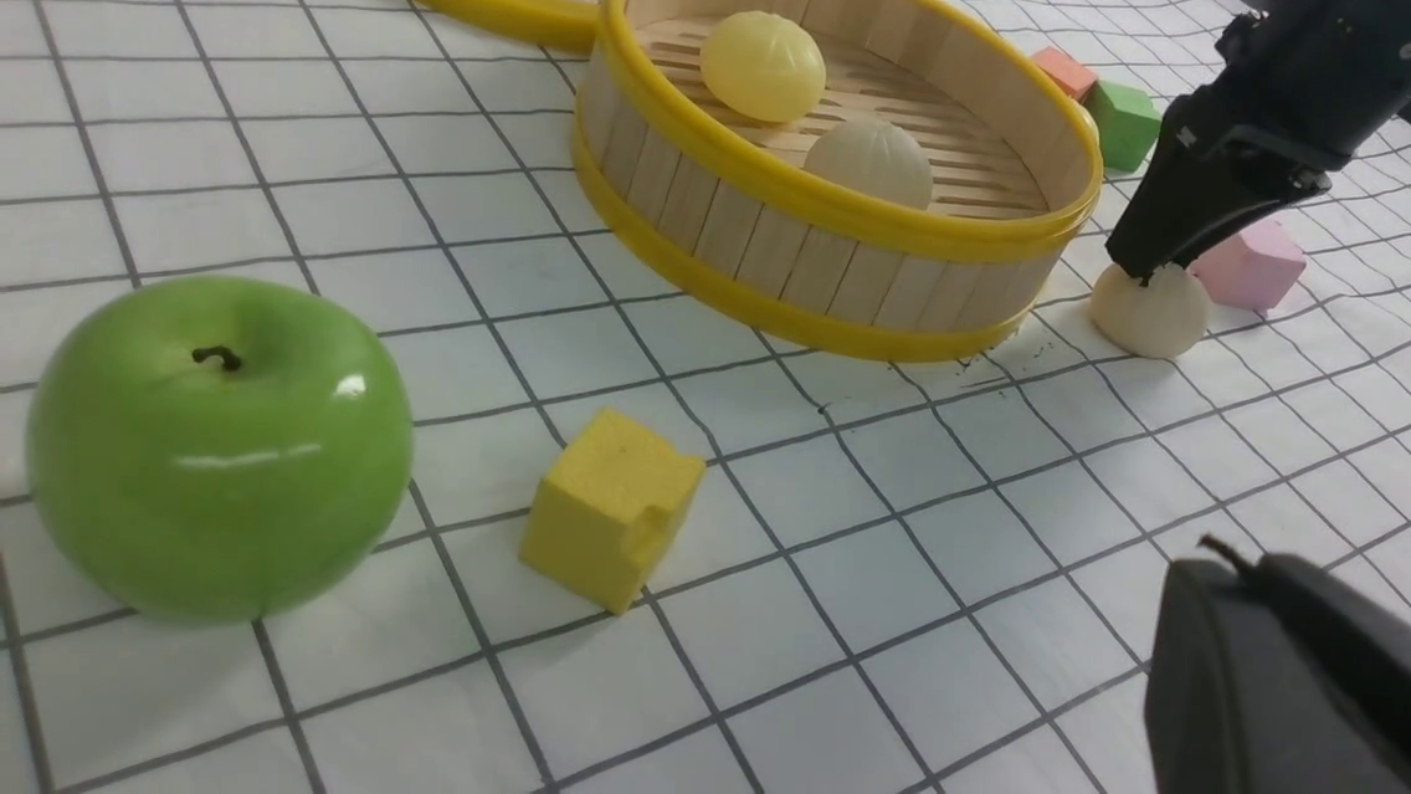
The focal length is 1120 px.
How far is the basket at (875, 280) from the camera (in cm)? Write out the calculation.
True span: about 19.7 cm
Opposite edges: (596, 39), (1052, 267)
Apparent span = sqrt((1052 - 596)^2 + (267 - 39)^2) = 510 px
Depth = focal length * true span / apparent span = 1120 * 19.7 / 510 = 43.3 cm
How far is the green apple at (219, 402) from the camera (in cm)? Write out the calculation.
True span: about 7.8 cm
Opposite edges: (219, 276), (219, 621)
Apparent span = 621 - 276 = 345 px
Depth = focal length * true span / apparent span = 1120 * 7.8 / 345 = 25.3 cm
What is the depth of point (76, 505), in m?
0.231
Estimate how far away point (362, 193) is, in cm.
39.8
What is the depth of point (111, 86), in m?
0.391
